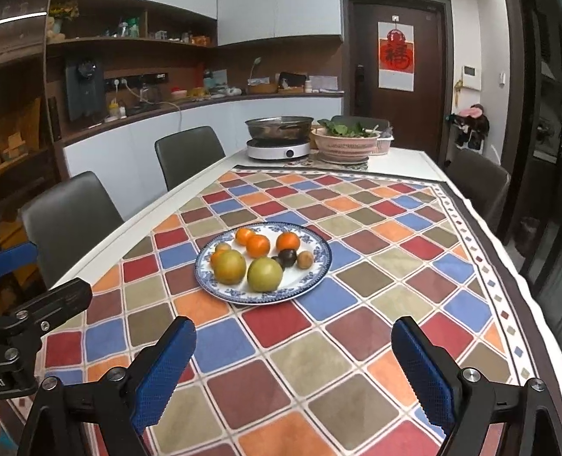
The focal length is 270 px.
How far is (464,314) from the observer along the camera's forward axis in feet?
0.965

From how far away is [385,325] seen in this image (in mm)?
302

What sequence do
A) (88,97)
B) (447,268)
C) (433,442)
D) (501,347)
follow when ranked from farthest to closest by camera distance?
(88,97) → (447,268) → (501,347) → (433,442)

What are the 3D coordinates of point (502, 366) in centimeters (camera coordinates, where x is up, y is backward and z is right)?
(-16.6, -20.9, 27.0)

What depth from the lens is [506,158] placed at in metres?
1.352

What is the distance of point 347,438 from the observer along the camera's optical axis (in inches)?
7.17

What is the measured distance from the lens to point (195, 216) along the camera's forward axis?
604mm

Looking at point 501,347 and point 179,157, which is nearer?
point 501,347

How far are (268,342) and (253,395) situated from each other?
71 millimetres

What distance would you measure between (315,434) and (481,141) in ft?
7.613

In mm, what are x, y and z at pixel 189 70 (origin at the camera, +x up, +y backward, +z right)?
(1416, -1995, -829)

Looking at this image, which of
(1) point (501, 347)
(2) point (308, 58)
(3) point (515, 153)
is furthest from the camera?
(2) point (308, 58)

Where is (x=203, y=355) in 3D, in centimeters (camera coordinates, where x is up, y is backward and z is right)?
(-14.7, -27.7, -9.2)

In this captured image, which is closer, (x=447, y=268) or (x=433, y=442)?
(x=433, y=442)

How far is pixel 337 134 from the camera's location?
972 mm

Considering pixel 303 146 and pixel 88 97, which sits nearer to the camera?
pixel 303 146

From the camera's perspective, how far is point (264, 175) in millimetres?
836

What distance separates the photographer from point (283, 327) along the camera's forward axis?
0.313 m

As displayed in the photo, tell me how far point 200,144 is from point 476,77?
229.0 cm

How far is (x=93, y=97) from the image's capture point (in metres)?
1.117

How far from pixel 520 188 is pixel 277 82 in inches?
84.25

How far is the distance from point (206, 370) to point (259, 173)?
0.687 metres

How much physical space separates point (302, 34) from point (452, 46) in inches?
51.07
